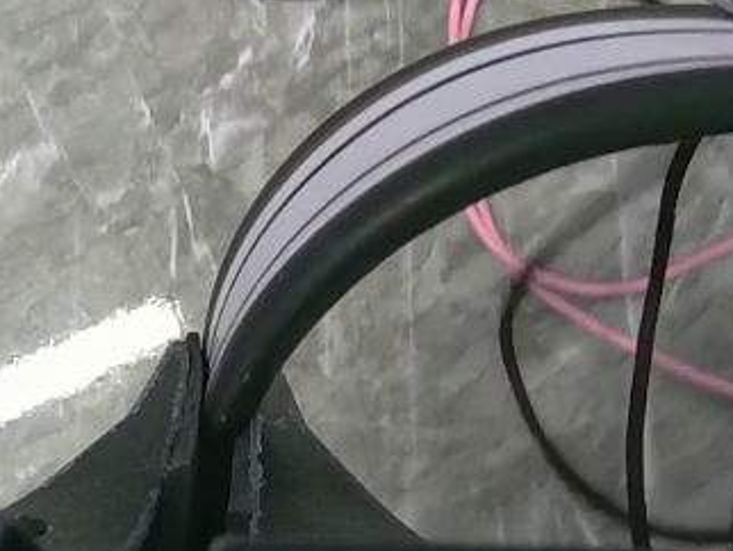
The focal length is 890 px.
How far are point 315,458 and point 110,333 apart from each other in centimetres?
21.7

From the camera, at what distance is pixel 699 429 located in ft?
1.04

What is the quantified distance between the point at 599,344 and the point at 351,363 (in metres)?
0.09

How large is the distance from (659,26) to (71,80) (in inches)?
9.88

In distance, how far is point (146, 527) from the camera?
0.08m

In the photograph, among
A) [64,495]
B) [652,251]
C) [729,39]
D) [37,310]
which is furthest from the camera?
[652,251]

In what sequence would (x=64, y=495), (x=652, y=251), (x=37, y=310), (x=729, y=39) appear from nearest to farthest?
1. (x=64, y=495)
2. (x=729, y=39)
3. (x=37, y=310)
4. (x=652, y=251)

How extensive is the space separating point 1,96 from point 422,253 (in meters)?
0.16

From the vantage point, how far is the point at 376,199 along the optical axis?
102 mm

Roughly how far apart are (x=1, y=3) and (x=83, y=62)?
0.127 ft

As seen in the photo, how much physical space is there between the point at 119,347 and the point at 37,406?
34mm

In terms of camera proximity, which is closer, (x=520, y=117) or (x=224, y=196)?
(x=520, y=117)

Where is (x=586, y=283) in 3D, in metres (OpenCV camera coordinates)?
(0.076, 0.003, 0.320)

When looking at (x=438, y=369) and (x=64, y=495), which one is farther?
(x=438, y=369)

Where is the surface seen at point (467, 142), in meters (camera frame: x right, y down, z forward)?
(0.011, -0.015, 0.101)

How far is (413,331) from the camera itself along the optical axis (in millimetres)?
313

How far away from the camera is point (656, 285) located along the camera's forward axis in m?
0.32

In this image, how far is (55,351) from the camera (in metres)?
0.30

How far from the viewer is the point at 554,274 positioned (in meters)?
0.32

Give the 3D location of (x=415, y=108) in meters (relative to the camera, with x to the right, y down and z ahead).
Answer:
(0.006, -0.021, 0.111)

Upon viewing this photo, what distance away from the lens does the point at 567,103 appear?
10.0 cm

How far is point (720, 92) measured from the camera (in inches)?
3.94

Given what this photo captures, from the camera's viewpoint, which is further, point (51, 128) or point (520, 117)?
point (51, 128)
